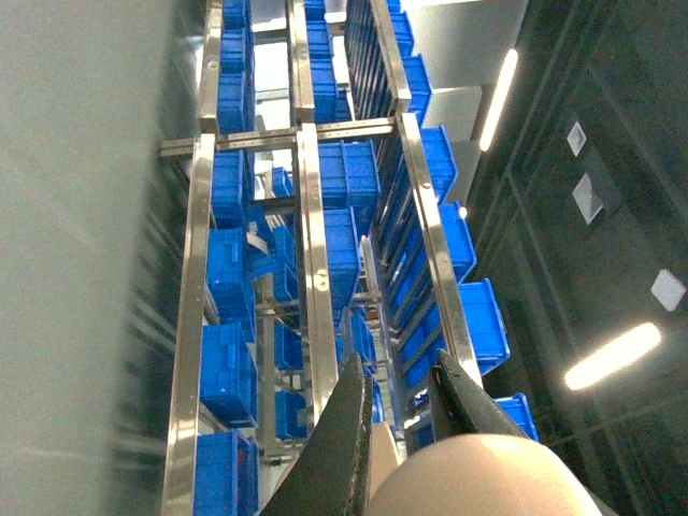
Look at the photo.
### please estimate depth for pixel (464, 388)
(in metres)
0.085 m.

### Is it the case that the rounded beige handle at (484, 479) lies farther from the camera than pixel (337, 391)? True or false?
False.

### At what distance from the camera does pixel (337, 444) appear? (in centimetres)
6.9 cm.

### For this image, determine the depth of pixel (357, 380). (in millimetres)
94 mm.

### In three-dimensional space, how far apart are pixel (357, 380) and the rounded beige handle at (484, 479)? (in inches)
1.4 in.

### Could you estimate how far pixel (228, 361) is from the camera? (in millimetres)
1790 mm.

